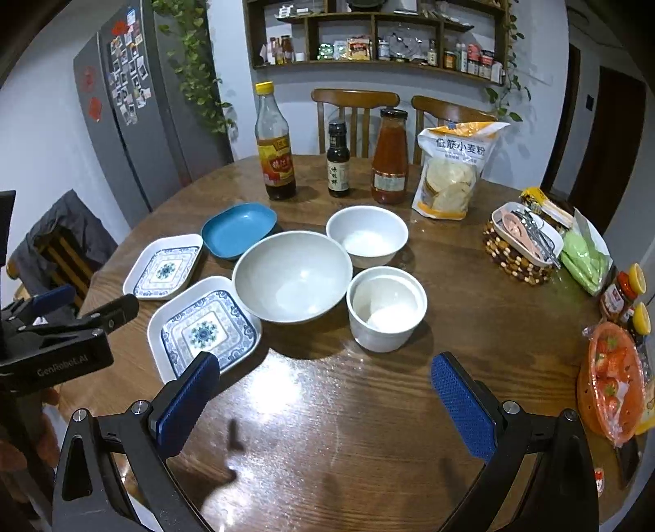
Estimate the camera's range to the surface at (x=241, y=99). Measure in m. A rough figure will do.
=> 1.08
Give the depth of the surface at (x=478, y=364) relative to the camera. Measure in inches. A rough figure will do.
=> 10
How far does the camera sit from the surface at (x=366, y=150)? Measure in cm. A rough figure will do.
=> 116
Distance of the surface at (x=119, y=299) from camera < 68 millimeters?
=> No.
